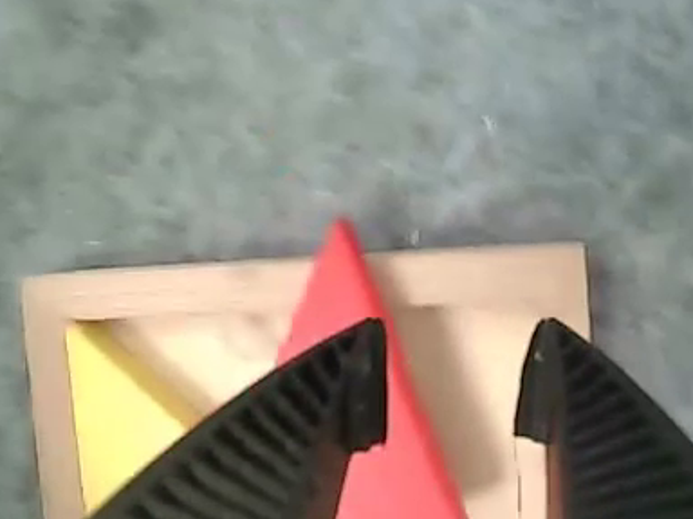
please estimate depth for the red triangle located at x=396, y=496 Maybe 16.9 centimetres.
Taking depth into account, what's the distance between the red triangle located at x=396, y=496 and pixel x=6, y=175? Roughly 11.2 centimetres.
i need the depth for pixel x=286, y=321 Estimated at 18.0 centimetres.
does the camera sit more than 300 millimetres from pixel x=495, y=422 no
